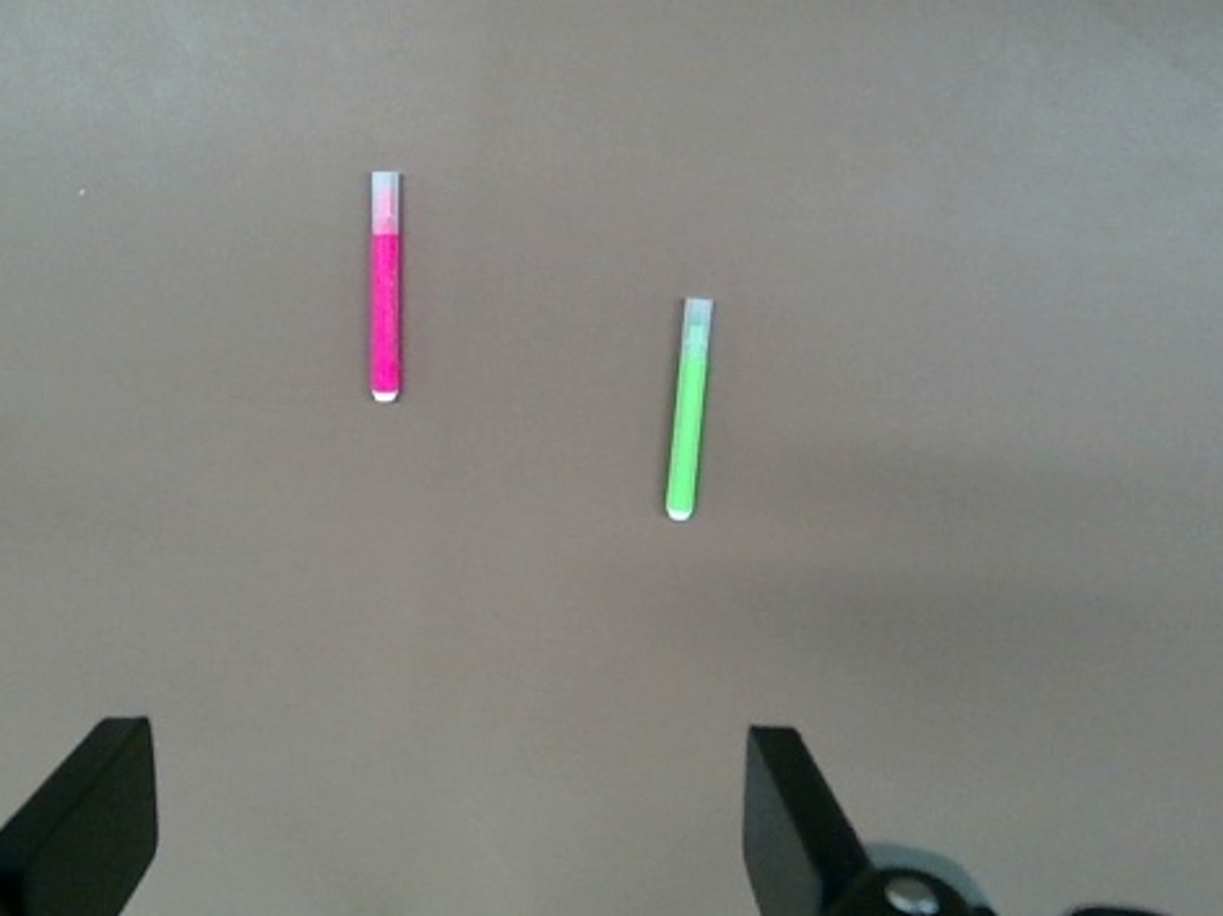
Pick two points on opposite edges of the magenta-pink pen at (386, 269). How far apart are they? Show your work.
Physical size ≈ 13.3 cm
Edges: (386, 173), (386, 402)
Apparent size = 402 - 173 = 229 px
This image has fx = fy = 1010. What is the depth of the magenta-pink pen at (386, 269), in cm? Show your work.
Distance = focal length * physical size / apparent size = 1010 * 13.3 / 229 = 58.7 cm
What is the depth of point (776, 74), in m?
0.568
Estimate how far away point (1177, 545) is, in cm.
61.3
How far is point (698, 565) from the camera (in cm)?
61.8
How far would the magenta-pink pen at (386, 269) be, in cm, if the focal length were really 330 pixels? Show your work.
Distance = focal length * physical size / apparent size = 330 * 13.3 / 229 = 19.2 cm
